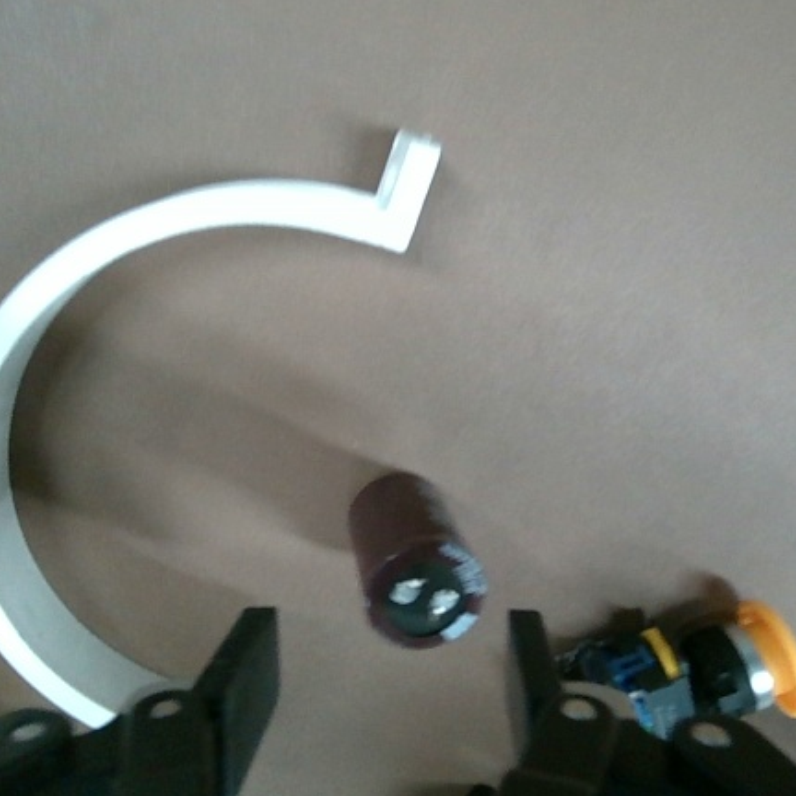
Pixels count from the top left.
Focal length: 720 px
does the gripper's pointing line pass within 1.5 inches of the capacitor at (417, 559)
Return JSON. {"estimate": true}
